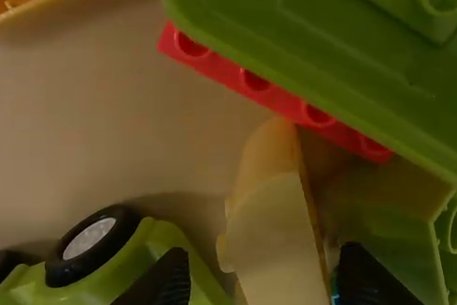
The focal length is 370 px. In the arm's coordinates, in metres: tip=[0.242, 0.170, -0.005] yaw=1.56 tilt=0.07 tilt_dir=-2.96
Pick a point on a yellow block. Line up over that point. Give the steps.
Yellow block: at (279, 271)
Where the gripper would land: (265, 266)
Gap right in the picture ≈ 0.004 m
Gap up in the picture ≈ 0.006 m
Picture right, in the arm's axes = (cos(yaw), sin(yaw)) = (cos(1.56), sin(1.56)) = (0.011, 1.000)
Picture up, in the arm's axes = (-sin(yaw), cos(yaw)) = (-1.000, 0.011)
Move = gap right * picture right + gap up * picture up = 0.004 * (0.011, 1.000) + 0.006 * (-1.000, 0.011) = (-0.006, 0.004) m
New position = tip + move = (0.242, 0.170) + (-0.006, 0.004) = (0.236, 0.174) m
Distance to move = sqrt((-0.006)^2 + 0.004^2) = 0.007 m
Lined up already (within 0.02 m)? 0.007 < 0.02, so yes
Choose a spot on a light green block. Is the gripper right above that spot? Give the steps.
Light green block: at (396, 233)
Where the gripper would land: (265, 266)
Gap right in the picture ≈ 0.031 m
Gap up in the picture ≈ 0.014 m
Picture right, in the arm's axes = (cos(yaw), sin(yaw)) = (cos(1.56), sin(1.56)) = (0.011, 1.000)
Picture up, in the arm's axes = (-sin(yaw), cos(yaw)) = (-1.000, 0.011)
Move = gap right * picture right + gap up * picture up = 0.031 * (0.011, 1.000) + 0.014 * (-1.000, 0.011) = (-0.014, 0.031) m
New position = tip + move = (0.242, 0.170) + (-0.014, 0.031) = (0.228, 0.201) m
Distance to move = sqrt((-0.014)^2 + 0.031^2) = 0.034 m
Lined up (within 0.02 m)? 0.034 >= 0.02, so no
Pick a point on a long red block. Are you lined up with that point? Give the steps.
Long red block: at (260, 92)
Where the gripper would land: (265, 266)
Gap right in the picture ≈ 0.000 m
Gap up in the picture ≈ 0.045 m
Picture right, in the arm's axes = (cos(yaw), sin(yaw)) = (cos(1.56), sin(1.56)) = (0.011, 1.000)
Picture up, in the arm's axes = (-sin(yaw), cos(yaw)) = (-1.000, 0.011)
Move = gap right * picture right + gap up * picture up = 0.000 * (0.011, 1.000) + 0.045 * (-1.000, 0.011) = (-0.045, 0.000) m
New position = tip + move = (0.242, 0.170) + (-0.045, 0.000) = (0.197, 0.170) m
Distance to move = sqrt((-0.045)^2 + 0.000^2) = 0.045 m
Lined up (within 0.02 m)? 0.045 >= 0.02, so no
